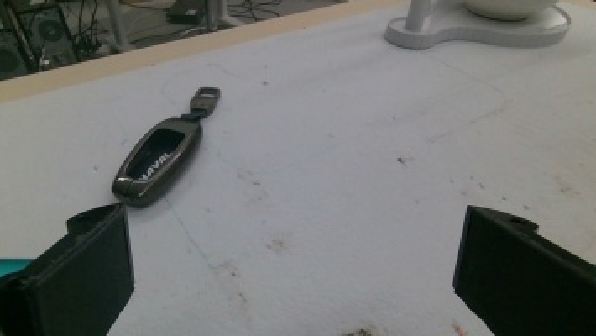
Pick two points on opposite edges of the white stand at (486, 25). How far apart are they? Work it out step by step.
Actual size ≈ 22.9 cm
Endpoints: (390, 25), (569, 25)
Size in pixels = 569 - 390 = 179 px
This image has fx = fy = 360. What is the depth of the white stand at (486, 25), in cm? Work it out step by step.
Distance from the camera = focal length * actual size / size in pixels = 360 * 22.9 / 179 = 46.1 cm
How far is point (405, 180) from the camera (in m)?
0.262
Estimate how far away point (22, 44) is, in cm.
122.2
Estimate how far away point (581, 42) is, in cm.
44.6
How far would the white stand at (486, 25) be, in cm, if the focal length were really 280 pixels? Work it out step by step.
Distance from the camera = focal length * actual size / size in pixels = 280 * 22.9 / 179 = 35.8 cm
